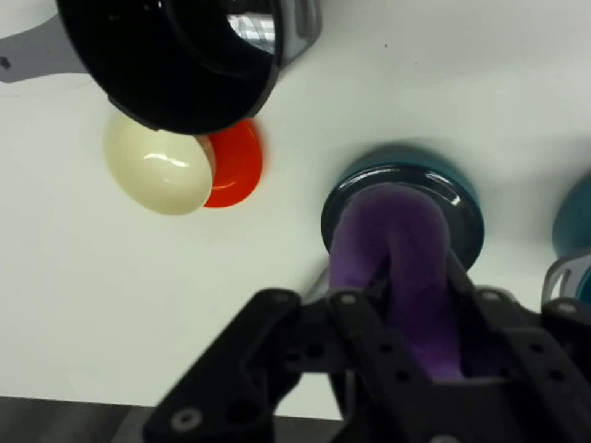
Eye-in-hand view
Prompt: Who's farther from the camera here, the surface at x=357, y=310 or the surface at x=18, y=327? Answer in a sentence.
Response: The surface at x=18, y=327 lies farther out.

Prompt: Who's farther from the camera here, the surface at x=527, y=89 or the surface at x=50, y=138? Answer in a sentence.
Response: The surface at x=50, y=138 lies farther out.

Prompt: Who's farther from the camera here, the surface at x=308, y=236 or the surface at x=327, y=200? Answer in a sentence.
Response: The surface at x=308, y=236 lies farther out.

